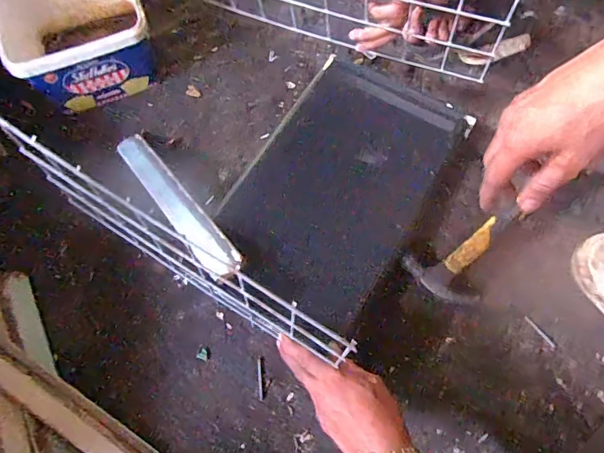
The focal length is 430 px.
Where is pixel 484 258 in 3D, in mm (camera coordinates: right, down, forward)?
(239, 42, 560)

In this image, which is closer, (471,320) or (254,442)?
(254,442)

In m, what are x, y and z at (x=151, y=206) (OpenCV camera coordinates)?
(-0.211, -0.028, 0.596)

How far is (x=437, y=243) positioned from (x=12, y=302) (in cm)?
54.5

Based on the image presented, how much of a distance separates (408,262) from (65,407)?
1.445ft

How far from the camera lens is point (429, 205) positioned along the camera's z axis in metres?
0.584

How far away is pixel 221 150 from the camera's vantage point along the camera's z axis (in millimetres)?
644

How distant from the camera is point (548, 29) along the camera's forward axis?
2.406 ft

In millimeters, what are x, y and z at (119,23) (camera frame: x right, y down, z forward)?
(-307, -342, 719)

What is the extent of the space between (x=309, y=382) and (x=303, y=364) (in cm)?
1.9

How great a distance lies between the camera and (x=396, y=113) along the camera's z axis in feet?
2.046

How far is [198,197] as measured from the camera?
23.84 inches

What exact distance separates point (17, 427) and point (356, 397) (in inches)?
13.71

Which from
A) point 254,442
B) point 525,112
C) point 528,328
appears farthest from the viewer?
point 528,328

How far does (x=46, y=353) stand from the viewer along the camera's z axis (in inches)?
20.21

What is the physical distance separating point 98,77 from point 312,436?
55.6cm

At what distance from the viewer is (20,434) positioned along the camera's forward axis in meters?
0.433

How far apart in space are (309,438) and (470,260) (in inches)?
11.49

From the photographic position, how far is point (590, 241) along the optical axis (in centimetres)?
53.1

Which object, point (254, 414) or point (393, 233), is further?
point (393, 233)

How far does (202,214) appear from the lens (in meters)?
0.534

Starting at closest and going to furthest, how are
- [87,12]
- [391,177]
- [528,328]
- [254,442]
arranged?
[254,442]
[528,328]
[391,177]
[87,12]
